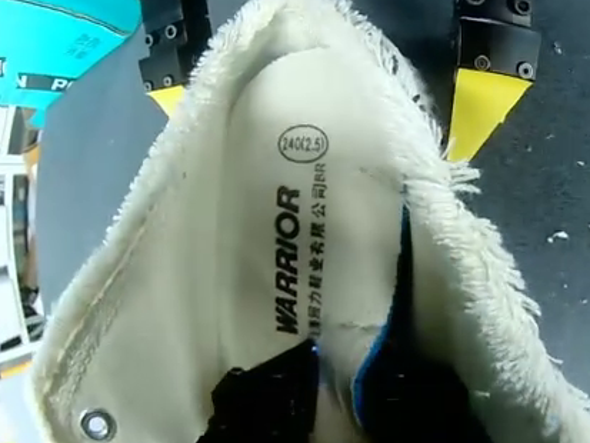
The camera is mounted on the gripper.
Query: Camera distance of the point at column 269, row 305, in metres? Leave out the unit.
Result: 0.102
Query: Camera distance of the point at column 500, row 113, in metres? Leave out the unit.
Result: 0.059
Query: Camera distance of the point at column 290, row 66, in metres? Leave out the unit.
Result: 0.089
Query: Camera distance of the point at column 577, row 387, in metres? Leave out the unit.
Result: 0.062
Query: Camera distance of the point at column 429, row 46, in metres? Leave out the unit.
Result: 0.088
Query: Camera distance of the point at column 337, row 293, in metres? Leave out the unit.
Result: 0.093
